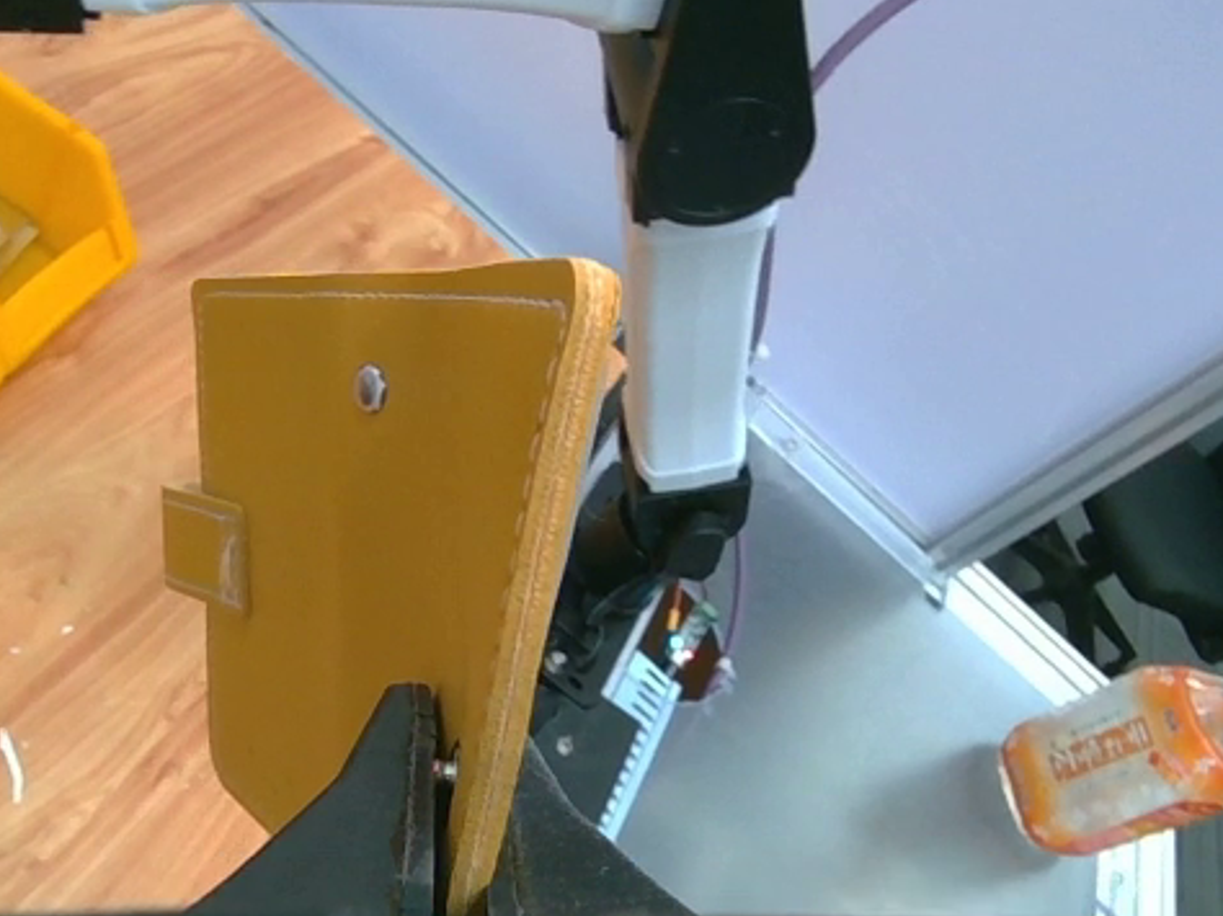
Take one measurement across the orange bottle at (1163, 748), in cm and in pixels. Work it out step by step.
Real size ≈ 10.5 cm
Opposite edges: (1139, 669), (1186, 822)
Apparent size = √((1186 - 1139)² + (822 - 669)²) = 160 px
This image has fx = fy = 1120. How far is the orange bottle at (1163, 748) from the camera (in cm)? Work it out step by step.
Distance from the camera = focal length × real size / apparent size = 1120 × 10.5 / 160 = 73.5 cm
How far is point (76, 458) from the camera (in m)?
0.573
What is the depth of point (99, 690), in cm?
51.9
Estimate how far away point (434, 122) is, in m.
0.921
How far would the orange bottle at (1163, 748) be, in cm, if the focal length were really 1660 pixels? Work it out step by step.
Distance from the camera = focal length × real size / apparent size = 1660 × 10.5 / 160 = 108.9 cm
